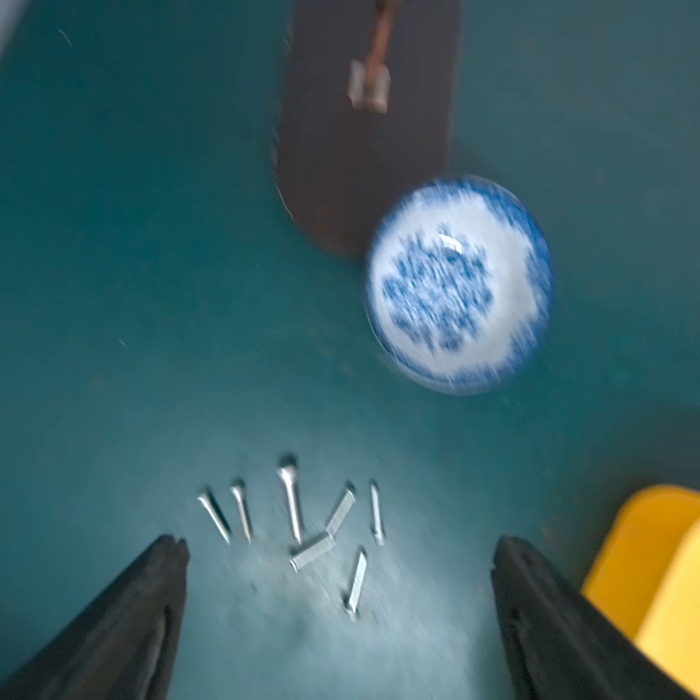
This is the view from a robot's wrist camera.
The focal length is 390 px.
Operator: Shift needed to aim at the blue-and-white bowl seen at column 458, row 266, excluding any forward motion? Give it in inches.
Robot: Right 3.2 inches; up 0.3 inches.
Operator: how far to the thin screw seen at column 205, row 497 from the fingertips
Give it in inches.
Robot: 8.2 inches.
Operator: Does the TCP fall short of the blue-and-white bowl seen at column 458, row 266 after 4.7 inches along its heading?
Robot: Yes.
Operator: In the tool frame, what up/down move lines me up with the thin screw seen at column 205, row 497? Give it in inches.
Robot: Down 5.0 inches.
